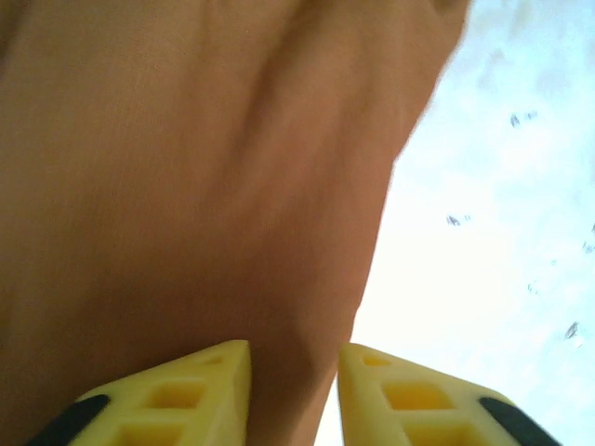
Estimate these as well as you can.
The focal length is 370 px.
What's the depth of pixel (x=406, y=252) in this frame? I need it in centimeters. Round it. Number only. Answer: 16
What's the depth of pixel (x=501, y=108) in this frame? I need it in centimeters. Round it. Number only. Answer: 16
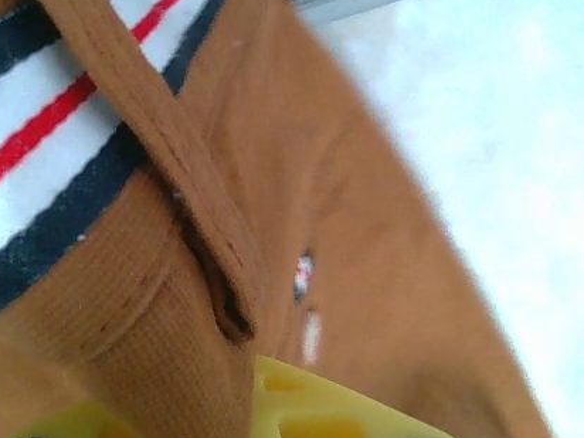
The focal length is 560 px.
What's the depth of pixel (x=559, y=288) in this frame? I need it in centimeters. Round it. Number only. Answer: 34
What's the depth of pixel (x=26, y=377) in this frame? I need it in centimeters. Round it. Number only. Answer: 18
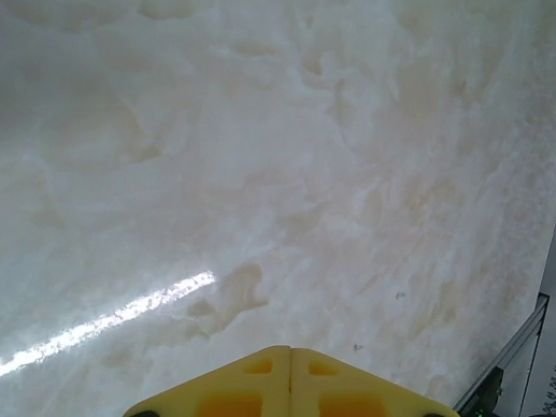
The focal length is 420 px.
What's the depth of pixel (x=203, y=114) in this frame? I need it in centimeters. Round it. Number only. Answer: 16
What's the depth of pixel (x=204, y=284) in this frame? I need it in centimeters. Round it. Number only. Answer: 18
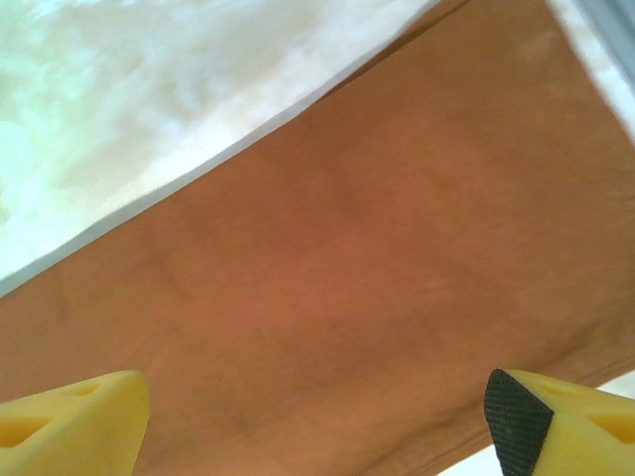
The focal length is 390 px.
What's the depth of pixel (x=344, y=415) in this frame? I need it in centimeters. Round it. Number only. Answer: 20
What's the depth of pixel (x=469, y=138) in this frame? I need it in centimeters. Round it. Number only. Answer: 18
